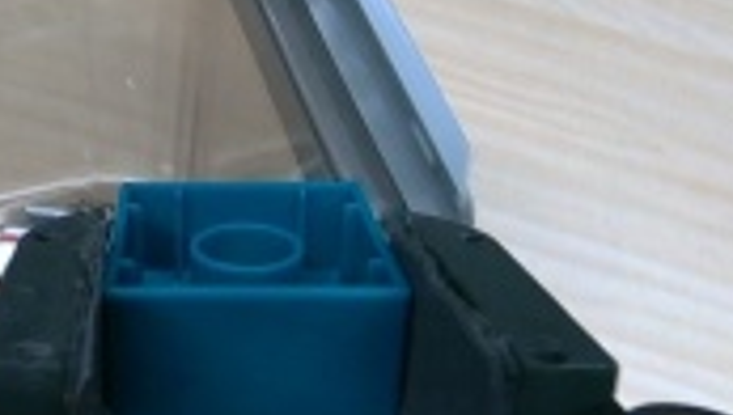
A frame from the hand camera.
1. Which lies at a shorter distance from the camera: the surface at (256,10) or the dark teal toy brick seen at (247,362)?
The dark teal toy brick seen at (247,362).
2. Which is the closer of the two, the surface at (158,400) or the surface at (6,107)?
The surface at (158,400).
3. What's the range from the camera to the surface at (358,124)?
18.6 cm.
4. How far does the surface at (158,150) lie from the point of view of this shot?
30.5 cm.
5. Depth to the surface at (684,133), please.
36.8 cm.
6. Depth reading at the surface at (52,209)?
30.6 cm.
